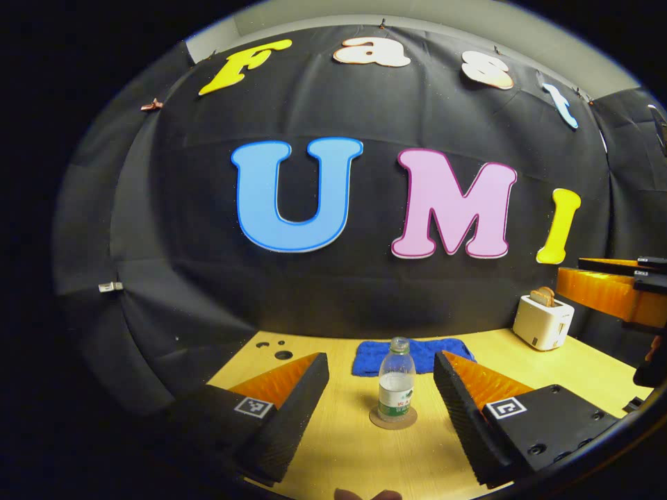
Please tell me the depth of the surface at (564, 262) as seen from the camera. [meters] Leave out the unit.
0.476
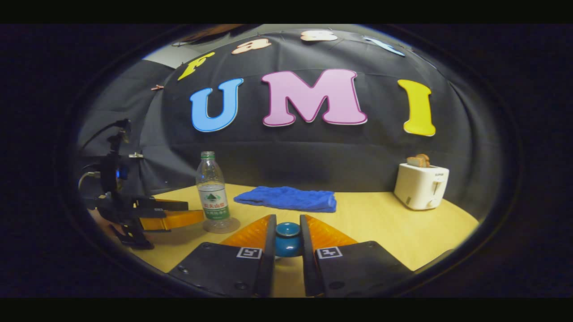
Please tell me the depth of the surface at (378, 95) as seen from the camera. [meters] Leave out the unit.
0.321
